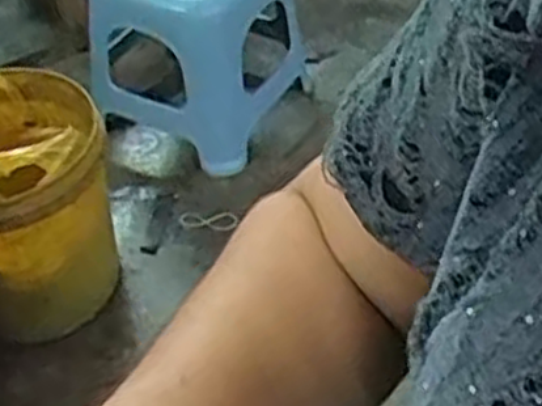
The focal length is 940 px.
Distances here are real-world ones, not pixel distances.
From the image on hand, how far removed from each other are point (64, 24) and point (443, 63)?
1677 millimetres

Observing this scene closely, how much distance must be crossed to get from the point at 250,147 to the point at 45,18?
1.883 ft

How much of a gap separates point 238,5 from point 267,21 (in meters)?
0.100

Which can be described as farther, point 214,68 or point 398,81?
point 214,68

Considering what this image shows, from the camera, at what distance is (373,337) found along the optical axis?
1.257 ft

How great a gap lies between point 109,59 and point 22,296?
468 mm

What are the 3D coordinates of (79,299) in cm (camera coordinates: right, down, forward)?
(-27.0, 13.5, 132.1)

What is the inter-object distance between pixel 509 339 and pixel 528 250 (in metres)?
0.022

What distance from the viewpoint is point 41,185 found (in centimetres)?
112.4

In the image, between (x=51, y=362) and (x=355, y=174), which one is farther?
(x=51, y=362)

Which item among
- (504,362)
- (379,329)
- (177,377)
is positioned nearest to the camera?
(504,362)

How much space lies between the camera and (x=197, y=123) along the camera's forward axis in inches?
57.47

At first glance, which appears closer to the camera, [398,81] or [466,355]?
[466,355]

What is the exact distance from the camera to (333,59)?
1.707m

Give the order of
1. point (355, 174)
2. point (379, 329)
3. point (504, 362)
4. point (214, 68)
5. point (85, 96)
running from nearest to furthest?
point (504, 362), point (355, 174), point (379, 329), point (85, 96), point (214, 68)

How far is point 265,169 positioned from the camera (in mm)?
1582

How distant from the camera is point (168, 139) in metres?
1.611

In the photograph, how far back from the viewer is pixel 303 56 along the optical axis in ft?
5.351

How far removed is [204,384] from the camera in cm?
30.7

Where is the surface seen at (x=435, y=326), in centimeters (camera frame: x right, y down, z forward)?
(4.5, 3.4, 25.9)

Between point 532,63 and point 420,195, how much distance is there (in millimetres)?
92

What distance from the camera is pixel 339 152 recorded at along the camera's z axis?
13.74 inches

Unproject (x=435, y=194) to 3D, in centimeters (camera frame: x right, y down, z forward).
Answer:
(5.4, -0.3, 31.0)
